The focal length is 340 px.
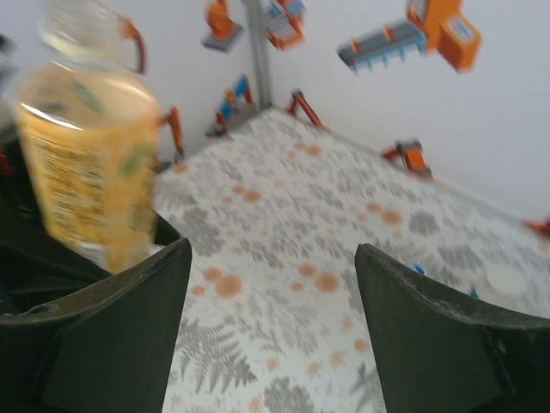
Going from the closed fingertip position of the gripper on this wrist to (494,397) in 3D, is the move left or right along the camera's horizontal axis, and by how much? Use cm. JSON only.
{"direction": "right", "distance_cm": 4.1}

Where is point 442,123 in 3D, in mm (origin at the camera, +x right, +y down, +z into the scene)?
(328, -162, 666)

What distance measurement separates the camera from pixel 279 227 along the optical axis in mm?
678

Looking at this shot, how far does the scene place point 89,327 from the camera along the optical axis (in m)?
0.069

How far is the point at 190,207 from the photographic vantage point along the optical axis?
2.431ft

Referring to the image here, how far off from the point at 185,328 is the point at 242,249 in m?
0.175

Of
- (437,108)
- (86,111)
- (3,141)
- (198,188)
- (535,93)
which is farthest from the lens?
(198,188)

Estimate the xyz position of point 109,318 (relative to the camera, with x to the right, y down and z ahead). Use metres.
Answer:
(-0.038, 0.026, 0.077)

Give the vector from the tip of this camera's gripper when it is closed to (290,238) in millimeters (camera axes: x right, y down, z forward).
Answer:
(28, 46, 508)

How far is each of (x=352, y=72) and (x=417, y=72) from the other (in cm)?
15.5

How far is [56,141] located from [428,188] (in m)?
0.704

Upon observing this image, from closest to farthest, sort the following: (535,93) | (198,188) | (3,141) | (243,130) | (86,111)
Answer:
1. (86,111)
2. (3,141)
3. (535,93)
4. (198,188)
5. (243,130)

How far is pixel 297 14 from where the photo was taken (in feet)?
2.547

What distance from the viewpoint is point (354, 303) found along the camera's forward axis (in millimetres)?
555

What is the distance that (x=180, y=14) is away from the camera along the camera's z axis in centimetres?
73.7

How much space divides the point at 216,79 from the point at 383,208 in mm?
543

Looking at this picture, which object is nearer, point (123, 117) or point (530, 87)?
point (123, 117)

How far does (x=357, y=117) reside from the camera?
820 mm

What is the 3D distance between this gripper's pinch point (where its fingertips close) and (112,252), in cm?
11.1

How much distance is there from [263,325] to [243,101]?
672 millimetres

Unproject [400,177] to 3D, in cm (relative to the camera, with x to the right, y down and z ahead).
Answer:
(27.1, -6.1, 74.3)

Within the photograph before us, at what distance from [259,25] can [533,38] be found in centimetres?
60.3

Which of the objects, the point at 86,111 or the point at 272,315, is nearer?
the point at 86,111

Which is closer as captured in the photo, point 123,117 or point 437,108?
point 123,117

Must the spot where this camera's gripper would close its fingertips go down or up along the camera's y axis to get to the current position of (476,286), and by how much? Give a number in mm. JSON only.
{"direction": "down", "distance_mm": 69}

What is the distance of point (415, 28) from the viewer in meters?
0.603

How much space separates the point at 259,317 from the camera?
55.2 centimetres
